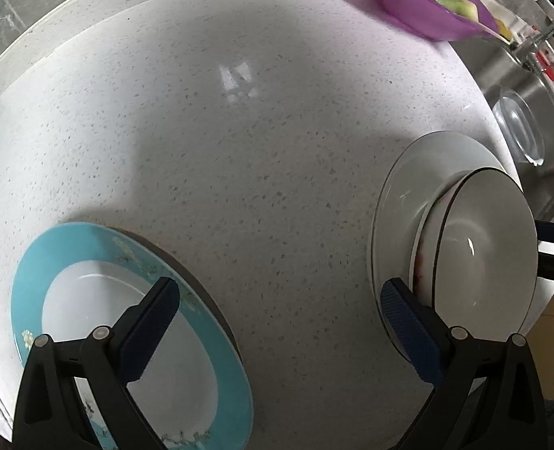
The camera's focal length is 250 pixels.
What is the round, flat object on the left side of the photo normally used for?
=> Serving or eating food
Check whether the distance from the camera to the speckled white counter @ 227,153 exceeds 22 cm. Answer yes or no.
=> No
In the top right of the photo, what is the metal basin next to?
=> The metal basin is next to the speckled countertop.
Need the farther of pixel 131,176 and pixel 392,108 from the camera.
=> I'd go with pixel 392,108.
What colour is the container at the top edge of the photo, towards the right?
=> Purple
Judging by depth only, is pixel 296,25 nearer to the viewer than pixel 130,210? Answer yes or no.
=> No
